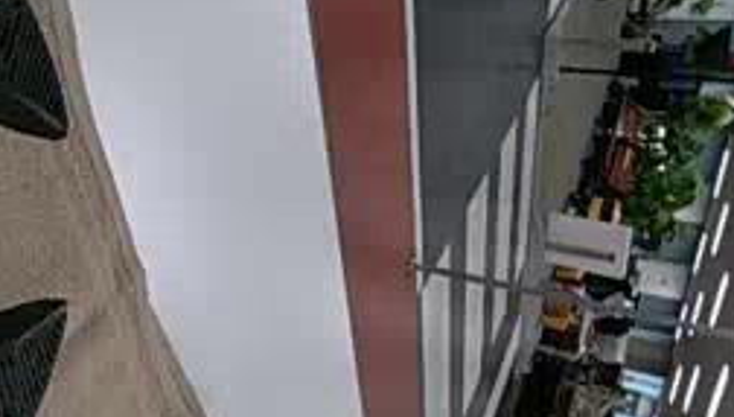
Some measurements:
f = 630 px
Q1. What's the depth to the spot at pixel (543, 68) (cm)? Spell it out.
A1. six hundred twenty-five centimetres

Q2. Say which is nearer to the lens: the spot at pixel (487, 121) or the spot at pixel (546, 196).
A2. the spot at pixel (487, 121)

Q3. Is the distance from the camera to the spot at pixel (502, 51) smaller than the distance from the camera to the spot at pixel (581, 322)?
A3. yes

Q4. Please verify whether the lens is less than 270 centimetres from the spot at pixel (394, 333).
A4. no

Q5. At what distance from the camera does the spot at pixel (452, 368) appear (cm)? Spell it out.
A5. five hundred three centimetres

